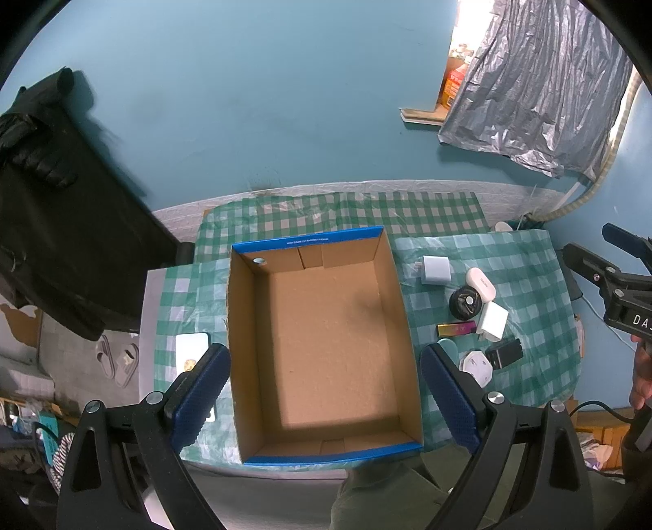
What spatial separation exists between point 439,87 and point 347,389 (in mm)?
770

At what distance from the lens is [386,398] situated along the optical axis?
1.162 ft

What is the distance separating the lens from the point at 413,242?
18.07 inches

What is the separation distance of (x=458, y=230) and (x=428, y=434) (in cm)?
76.7

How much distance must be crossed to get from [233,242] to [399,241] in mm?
643

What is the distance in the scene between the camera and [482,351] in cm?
37.1

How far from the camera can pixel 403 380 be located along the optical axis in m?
0.32

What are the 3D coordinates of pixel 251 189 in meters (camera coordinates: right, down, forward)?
(-0.277, -0.322, 0.883)

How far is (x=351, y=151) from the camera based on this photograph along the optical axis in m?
0.74

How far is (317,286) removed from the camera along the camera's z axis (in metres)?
0.43

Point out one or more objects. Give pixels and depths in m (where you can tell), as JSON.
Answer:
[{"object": "empty blue cardboard box", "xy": [322, 347], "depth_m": 0.393}, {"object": "white phone-like slab", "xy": [192, 353], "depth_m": 0.389}, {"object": "black jacket", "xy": [53, 196]}]

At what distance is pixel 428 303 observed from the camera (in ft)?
1.36

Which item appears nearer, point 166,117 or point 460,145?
point 166,117

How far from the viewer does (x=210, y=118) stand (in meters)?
0.56

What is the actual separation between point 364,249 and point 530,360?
0.41 meters

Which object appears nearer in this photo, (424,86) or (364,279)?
(364,279)

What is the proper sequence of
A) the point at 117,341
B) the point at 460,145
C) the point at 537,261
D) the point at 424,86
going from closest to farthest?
the point at 537,261 < the point at 424,86 < the point at 460,145 < the point at 117,341

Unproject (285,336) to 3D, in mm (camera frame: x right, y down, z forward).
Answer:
(-63, 103, 401)
